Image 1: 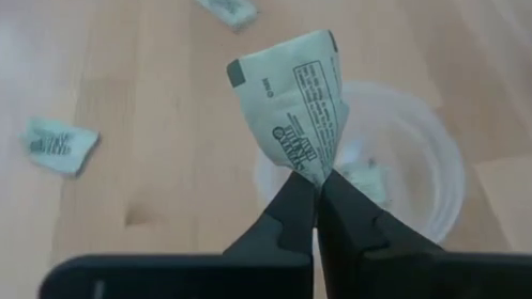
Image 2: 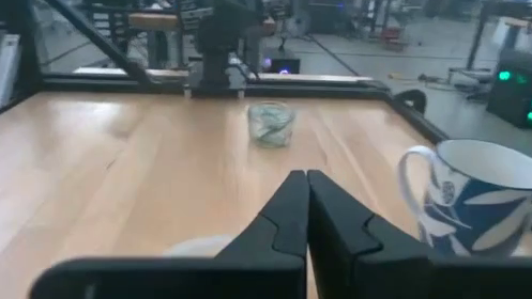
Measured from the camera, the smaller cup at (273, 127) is 51.1 centimeters away.
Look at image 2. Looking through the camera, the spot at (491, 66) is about 399.6 centimeters away.
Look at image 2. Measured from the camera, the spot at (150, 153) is 48.8 centimeters away.
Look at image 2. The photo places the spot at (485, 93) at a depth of 369.0 centimeters.
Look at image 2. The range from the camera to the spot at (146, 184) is 41.7 centimeters.
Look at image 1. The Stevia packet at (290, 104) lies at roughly 9.2 centimeters from the camera.
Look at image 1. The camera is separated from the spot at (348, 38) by 29.0 centimeters.
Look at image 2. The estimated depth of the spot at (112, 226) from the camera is 34.7 centimeters.
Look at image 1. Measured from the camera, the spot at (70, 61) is 29.7 centimeters away.
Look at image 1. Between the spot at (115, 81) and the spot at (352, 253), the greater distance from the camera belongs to the spot at (115, 81).
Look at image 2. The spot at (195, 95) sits 70.6 centimeters from the camera.
